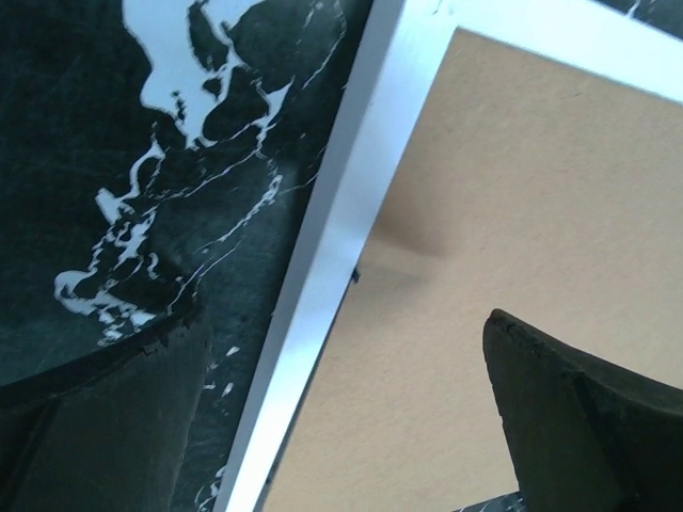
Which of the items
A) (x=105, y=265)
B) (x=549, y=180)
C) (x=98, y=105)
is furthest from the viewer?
(x=549, y=180)

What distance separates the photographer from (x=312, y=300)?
150 mm

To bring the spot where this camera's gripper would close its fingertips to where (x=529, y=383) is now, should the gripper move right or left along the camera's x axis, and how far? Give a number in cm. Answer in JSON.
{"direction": "right", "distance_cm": 4.4}

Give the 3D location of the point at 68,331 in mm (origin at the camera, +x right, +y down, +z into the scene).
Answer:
(-83, 23, 142)

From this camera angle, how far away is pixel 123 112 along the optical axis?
10.8 cm

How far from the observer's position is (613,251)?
0.201 m

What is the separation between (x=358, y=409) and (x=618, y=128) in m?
0.151

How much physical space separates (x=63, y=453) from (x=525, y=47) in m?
0.138

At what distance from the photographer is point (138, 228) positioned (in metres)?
0.128

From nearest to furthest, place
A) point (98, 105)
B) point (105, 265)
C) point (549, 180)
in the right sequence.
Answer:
point (98, 105) → point (105, 265) → point (549, 180)

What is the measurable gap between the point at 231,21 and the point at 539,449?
0.390 feet

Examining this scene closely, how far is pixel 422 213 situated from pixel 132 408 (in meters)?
0.096

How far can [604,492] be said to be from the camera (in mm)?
76

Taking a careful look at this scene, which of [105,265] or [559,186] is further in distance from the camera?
[559,186]

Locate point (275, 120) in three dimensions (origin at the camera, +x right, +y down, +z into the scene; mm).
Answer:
(-17, -36, 122)

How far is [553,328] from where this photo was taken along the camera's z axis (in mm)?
226

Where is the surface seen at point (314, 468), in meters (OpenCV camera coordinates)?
(-0.013, 0.106, 0.228)

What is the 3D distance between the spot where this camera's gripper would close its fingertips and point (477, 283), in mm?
59

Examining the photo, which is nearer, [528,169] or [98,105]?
[98,105]

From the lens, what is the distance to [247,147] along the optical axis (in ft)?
0.406

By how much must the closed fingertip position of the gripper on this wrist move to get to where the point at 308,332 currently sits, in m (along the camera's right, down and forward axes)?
(-0.013, 0.007, 0.011)

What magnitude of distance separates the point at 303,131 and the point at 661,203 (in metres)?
0.162

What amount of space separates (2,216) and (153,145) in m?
0.040

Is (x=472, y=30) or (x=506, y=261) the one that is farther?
(x=506, y=261)

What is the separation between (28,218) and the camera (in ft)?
0.380

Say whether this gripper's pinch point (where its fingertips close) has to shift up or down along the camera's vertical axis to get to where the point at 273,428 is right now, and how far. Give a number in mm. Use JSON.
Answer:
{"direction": "down", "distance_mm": 52}

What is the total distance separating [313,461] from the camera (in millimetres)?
222
